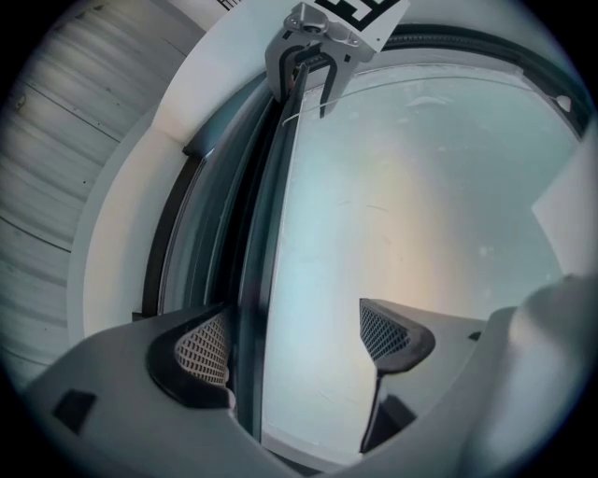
Q1. Compute the depth of the spot at pixel (293, 297) in camera coordinates. I need it in m.
A1. 0.157 metres

Q2. Work out how much farther the spot at pixel (297, 199) lies from the camera than the spot at pixel (328, 219) does. I need it in m.
A2. 0.033 metres

Q3. Is it the spot at pixel (308, 200) or the spot at pixel (206, 140) that's farther from the camera?
A3. the spot at pixel (206, 140)

Q4. what's the real distance the spot at pixel (354, 257) to the spot at pixel (308, 200)
I need it in m.
A4. 0.097 metres

Q5. What distance is the spot at pixel (334, 297) from the camera at (m)?
A5. 0.136 metres

Q6. Report the depth value at the spot at pixel (354, 257). I need it in m.
A6. 0.138 metres

